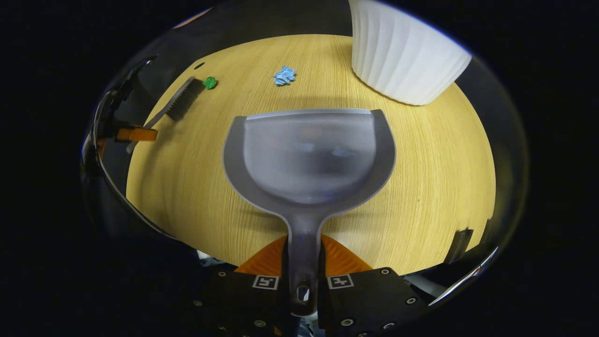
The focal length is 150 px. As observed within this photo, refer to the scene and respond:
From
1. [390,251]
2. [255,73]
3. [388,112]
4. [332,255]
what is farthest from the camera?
[255,73]

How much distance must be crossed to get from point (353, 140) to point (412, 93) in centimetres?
14.8

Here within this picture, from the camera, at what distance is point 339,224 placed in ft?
0.573

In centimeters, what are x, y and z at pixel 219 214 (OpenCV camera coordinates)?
(-12.5, 7.4, 20.0)

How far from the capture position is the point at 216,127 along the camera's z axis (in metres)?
0.235

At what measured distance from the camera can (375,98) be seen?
0.674 ft

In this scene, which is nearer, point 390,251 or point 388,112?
point 390,251

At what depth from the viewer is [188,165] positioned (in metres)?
0.228

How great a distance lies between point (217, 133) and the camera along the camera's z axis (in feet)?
0.758

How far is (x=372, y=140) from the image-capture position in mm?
172

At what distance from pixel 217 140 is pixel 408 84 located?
0.327m

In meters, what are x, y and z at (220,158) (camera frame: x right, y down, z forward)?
(-0.130, -0.025, 0.219)

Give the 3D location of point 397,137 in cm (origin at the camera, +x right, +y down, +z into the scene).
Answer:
(14.5, -5.8, 18.7)

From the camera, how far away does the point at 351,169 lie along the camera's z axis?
0.571 feet

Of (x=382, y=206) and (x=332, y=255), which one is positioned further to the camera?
(x=382, y=206)

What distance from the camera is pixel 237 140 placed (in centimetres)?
17.6

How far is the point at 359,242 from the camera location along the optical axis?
0.165 meters

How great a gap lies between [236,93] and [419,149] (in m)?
0.351

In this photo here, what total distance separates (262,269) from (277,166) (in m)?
0.133

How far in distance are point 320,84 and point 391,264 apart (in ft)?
1.151

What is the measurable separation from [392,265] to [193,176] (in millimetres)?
364

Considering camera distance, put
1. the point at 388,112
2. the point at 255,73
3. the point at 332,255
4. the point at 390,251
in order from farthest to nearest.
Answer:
the point at 255,73
the point at 388,112
the point at 390,251
the point at 332,255
